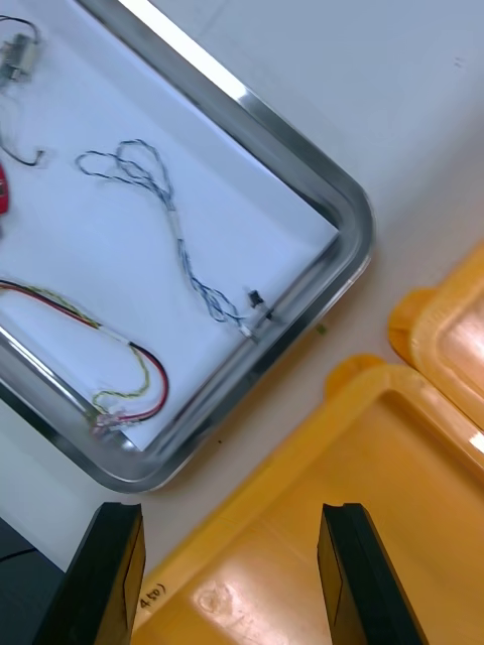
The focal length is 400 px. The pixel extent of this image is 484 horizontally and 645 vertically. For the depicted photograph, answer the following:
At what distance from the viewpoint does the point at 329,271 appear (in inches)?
9.82

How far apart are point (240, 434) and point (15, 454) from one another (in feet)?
0.589

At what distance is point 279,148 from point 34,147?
0.172 metres

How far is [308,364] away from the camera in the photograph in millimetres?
282

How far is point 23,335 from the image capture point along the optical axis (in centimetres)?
29.5

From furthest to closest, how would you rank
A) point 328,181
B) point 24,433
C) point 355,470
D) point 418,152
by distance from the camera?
point 24,433 → point 355,470 → point 418,152 → point 328,181

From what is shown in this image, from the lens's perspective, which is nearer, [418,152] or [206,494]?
[418,152]

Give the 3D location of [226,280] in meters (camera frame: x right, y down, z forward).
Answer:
(-0.005, -0.029, 0.276)

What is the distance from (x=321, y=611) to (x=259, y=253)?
274mm

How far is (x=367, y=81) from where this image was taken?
0.256 meters

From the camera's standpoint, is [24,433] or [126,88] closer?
[126,88]

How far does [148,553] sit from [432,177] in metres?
0.346

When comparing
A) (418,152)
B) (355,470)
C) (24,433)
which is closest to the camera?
(418,152)

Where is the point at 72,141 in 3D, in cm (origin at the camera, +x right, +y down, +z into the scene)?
(-11.2, -12.5, 27.4)

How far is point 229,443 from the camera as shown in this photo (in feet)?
0.963

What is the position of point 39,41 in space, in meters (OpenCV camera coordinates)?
(-0.132, -0.191, 0.268)

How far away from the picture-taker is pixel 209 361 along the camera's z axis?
28.4 cm

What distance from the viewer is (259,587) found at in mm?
302

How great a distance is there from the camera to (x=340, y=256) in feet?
0.822

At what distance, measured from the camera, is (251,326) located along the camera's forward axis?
0.279 m

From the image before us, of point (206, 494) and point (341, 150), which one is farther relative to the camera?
point (206, 494)

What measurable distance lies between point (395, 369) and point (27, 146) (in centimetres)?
28.2

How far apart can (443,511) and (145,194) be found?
0.309 metres
